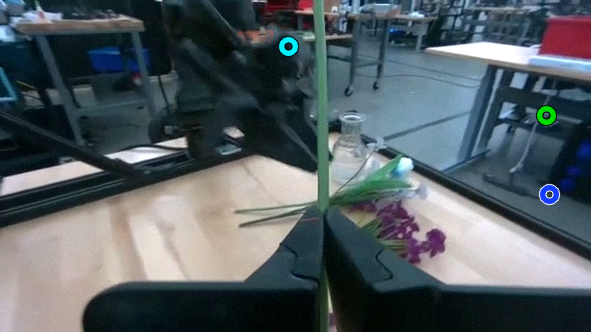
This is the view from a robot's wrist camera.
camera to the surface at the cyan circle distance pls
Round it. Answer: 0.3 m
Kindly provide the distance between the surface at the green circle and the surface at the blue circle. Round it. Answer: 0.7 m
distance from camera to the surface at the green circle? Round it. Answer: 2.4 m
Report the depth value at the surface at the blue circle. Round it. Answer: 2.1 m
